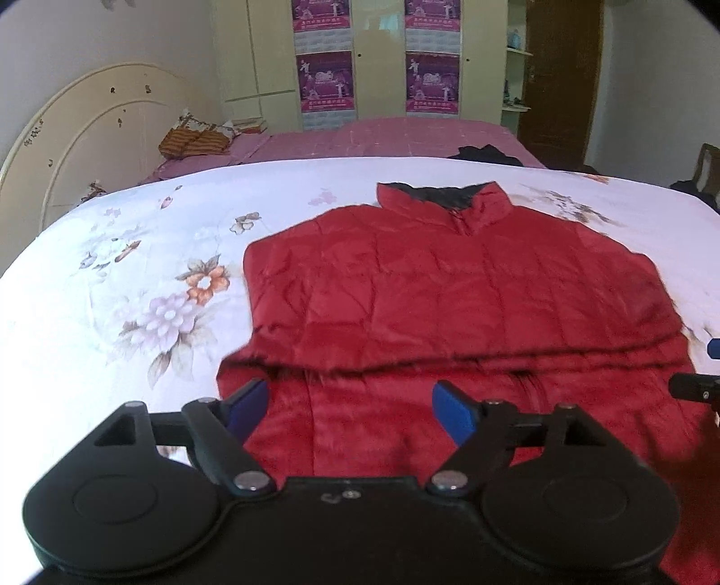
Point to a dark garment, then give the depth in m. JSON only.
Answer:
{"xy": [486, 155], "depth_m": 1.036}

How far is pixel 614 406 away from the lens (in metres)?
0.187

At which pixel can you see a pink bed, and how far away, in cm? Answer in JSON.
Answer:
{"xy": [405, 135], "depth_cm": 144.7}

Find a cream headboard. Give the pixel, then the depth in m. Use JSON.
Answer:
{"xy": [90, 130], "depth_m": 0.810}

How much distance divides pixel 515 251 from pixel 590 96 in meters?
3.255

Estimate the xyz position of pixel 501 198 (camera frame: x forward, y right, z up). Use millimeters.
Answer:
(398, 189, 145)

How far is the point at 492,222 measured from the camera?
37.0 cm

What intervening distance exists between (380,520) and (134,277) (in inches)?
15.71

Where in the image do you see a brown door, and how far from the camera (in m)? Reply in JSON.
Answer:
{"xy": [562, 80], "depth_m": 2.027}

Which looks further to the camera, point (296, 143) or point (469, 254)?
point (296, 143)

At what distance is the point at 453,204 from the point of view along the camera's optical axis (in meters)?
0.402

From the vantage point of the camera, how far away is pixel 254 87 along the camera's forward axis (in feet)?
6.042

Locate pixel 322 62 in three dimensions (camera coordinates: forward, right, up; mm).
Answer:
(1760, -209, 1587)

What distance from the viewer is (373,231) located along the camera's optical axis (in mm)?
344

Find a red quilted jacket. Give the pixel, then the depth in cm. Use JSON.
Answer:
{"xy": [451, 287], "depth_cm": 27.1}

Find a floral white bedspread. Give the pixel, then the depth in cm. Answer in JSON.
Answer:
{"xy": [135, 252], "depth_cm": 38.0}

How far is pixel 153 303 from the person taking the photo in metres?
0.305

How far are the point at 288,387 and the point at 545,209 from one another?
1.400 feet

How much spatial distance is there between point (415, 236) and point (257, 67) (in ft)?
7.133

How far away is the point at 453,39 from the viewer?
5.365 ft

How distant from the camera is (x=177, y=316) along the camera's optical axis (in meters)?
0.290

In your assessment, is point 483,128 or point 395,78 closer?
point 483,128
